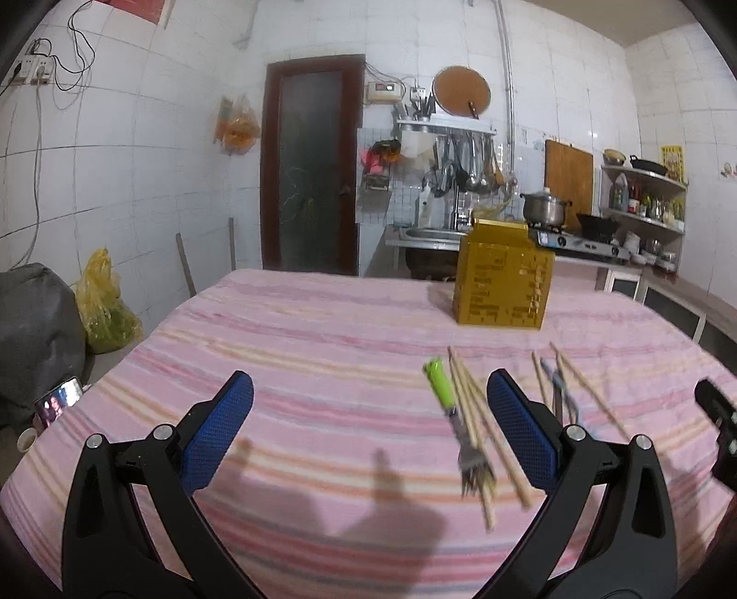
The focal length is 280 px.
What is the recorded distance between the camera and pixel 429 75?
4.376ft

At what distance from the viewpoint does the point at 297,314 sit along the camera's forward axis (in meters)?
0.43

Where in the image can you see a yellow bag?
(104, 309)

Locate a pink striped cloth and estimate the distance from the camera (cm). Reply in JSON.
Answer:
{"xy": [300, 332], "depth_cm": 38.3}

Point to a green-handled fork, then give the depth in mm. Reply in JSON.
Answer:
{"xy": [449, 410], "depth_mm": 249}

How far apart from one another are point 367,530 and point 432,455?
84mm

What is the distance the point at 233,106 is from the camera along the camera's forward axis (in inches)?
55.62

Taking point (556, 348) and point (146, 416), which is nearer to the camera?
point (146, 416)

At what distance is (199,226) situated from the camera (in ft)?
4.59

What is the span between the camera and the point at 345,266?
180.3cm

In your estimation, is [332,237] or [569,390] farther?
[332,237]

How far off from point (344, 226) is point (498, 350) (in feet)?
4.88

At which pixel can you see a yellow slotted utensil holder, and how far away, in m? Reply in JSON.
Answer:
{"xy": [505, 277], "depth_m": 0.399}

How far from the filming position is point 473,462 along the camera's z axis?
18.8cm

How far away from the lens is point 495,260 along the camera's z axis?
0.39 metres

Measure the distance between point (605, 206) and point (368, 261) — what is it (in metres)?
1.80

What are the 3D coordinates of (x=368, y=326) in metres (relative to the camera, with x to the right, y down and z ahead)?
(-0.001, 0.047, 0.413)

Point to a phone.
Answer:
(60,403)

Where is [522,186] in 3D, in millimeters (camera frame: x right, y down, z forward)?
(962, -672, 1505)

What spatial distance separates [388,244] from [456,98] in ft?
3.60

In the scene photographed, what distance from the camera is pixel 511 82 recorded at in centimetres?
128.2

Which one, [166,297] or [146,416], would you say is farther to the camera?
[166,297]
